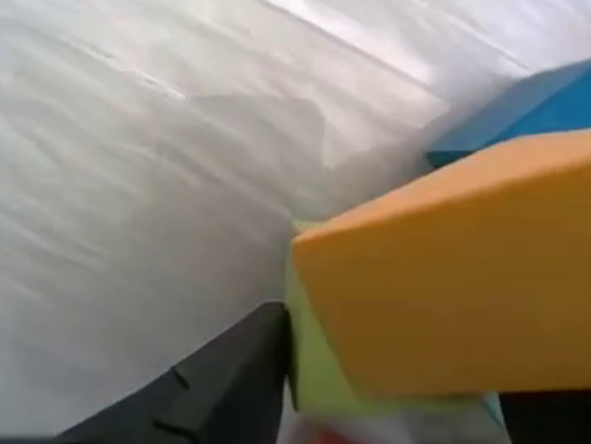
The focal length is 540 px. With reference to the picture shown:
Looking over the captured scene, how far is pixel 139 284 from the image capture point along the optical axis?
4.93 inches

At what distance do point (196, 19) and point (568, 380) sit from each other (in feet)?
0.327

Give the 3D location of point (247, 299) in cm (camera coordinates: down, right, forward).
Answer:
(1.8, -1.1, 12.7)

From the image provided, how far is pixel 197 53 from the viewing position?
11.9 centimetres

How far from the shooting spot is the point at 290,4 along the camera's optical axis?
0.119 m

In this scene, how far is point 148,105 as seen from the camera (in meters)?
0.120

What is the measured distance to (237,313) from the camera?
127 mm

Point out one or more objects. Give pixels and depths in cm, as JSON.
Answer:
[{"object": "yellow block", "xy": [533, 262], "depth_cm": 6.3}]

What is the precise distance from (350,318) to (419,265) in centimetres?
1.5

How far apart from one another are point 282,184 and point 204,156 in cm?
1.8

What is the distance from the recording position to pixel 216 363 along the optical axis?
0.250 feet

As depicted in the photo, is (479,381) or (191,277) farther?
(191,277)

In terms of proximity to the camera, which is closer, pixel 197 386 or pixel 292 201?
pixel 197 386

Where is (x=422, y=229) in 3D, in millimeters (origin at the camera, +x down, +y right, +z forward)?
(1, 17, 70)

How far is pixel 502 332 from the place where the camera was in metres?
0.069

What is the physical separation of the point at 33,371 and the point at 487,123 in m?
0.114

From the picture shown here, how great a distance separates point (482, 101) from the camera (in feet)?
0.403

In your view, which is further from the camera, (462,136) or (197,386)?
(462,136)
